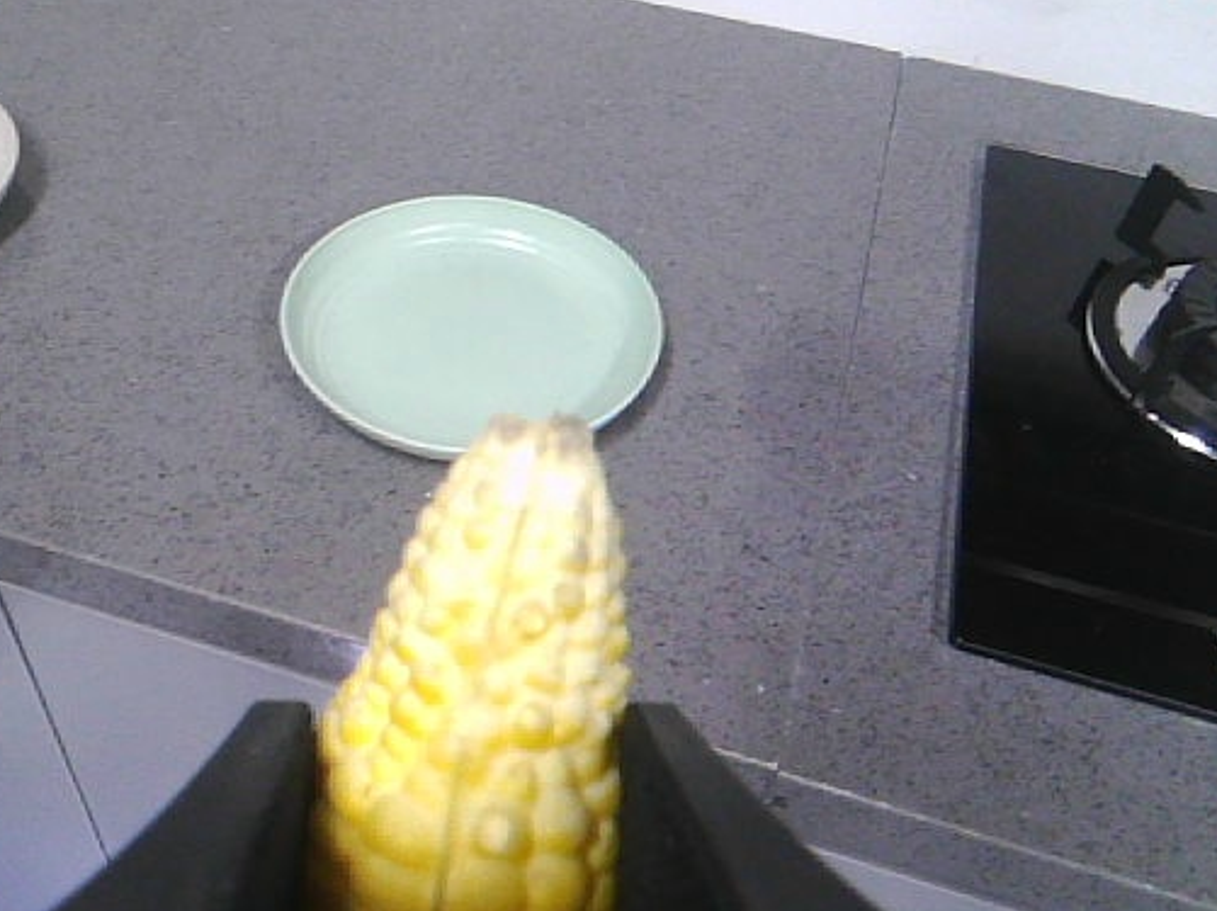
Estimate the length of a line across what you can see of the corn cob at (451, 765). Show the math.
True span: about 2.6 cm
Edges: (321, 765), (615, 765)
Span in the image = 615 - 321 = 294 px
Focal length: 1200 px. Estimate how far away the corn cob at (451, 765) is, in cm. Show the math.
Depth = focal length * true span / span in the image = 1200 * 2.6 / 294 = 10.6 cm
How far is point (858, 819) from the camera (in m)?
0.49
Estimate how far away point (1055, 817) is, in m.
0.48
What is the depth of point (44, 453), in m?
0.58
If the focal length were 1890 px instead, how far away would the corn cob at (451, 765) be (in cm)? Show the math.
Depth = focal length * true span / span in the image = 1890 * 2.6 / 294 = 16.7 cm
